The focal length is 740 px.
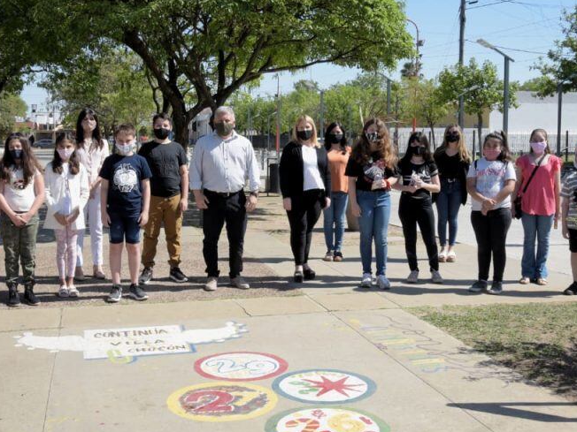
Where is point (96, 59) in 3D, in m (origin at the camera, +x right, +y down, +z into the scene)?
(-4.61, -3.75, 17.72)

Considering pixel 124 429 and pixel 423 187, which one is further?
pixel 423 187

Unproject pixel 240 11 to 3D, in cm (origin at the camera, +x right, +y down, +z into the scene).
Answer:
(-79, -336, 1217)

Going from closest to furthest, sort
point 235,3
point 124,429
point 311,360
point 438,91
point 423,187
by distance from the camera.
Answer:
point 124,429
point 311,360
point 423,187
point 235,3
point 438,91

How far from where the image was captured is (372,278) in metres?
7.76

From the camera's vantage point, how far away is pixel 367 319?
21.1 feet

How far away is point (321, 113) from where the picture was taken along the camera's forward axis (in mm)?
25787

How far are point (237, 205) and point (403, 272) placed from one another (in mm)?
2264

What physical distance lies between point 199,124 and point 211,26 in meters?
53.6

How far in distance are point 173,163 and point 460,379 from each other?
401 centimetres

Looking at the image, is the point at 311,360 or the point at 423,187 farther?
the point at 423,187

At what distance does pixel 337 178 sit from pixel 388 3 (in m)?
5.68

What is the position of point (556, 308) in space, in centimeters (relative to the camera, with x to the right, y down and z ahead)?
(247, 86, 689)

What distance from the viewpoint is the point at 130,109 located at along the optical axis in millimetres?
49765

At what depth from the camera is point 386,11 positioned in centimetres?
1369

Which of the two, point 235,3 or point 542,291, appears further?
point 235,3

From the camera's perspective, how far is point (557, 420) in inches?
165

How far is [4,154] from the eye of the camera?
6813 mm

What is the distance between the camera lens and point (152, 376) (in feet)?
16.1

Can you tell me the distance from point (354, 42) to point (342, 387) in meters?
11.0

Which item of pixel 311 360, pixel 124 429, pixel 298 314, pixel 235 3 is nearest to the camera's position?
pixel 124 429

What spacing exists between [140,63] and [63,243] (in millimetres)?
21750

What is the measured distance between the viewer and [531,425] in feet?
13.5
